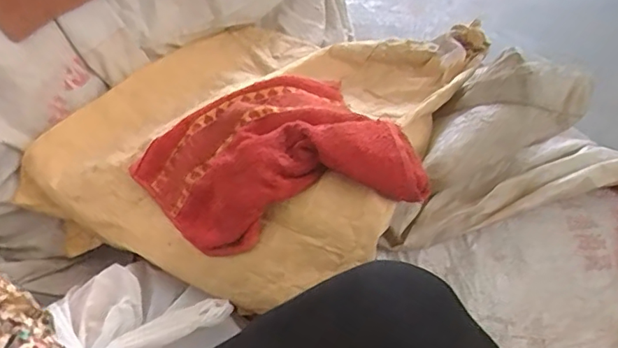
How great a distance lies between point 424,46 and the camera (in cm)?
76.4

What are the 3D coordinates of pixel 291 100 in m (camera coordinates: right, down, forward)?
(-0.021, -0.088, 0.663)

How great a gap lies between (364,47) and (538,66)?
26.4 cm

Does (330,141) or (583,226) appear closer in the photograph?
(330,141)

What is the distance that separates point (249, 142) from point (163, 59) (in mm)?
429

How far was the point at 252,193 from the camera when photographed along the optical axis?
556mm

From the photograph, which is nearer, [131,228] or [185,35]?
[131,228]

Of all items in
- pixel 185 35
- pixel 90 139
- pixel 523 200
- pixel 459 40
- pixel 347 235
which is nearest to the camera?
pixel 347 235

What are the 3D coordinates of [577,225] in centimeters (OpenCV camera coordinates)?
(30.9, 5.9, 63.3)

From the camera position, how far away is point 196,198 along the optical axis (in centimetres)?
62.4

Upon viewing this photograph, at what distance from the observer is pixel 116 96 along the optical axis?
0.864 m

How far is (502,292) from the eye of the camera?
0.582 metres

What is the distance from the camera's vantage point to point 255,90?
674 mm

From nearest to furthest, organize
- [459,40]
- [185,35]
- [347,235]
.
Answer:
[347,235], [459,40], [185,35]

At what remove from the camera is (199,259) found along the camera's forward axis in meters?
0.607

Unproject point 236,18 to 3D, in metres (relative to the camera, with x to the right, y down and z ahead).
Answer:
(-0.128, -0.275, 0.976)

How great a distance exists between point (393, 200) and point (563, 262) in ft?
0.735

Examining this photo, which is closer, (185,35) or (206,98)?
(206,98)

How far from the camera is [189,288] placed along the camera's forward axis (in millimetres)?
638

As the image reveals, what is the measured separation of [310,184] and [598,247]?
34.7 cm

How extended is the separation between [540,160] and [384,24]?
1.072 m

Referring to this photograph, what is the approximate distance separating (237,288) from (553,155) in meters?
0.404

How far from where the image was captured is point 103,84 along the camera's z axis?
2.856 feet
